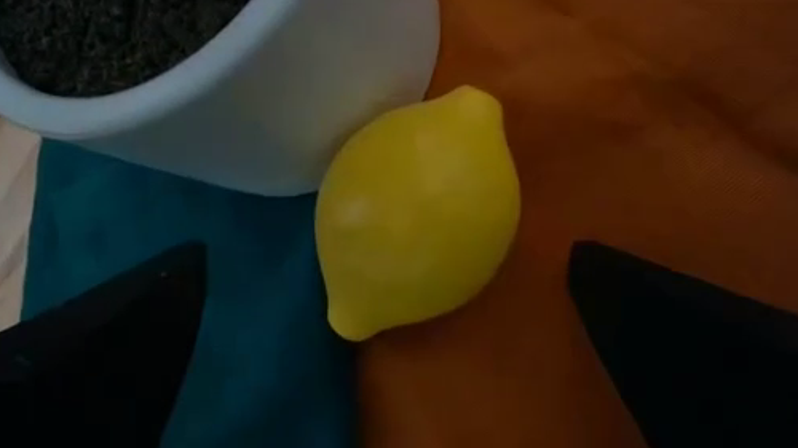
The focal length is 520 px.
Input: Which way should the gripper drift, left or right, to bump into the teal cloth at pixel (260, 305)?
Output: left
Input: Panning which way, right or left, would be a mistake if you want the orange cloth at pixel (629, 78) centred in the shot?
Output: left
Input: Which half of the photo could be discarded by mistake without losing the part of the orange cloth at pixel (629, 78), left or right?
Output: left
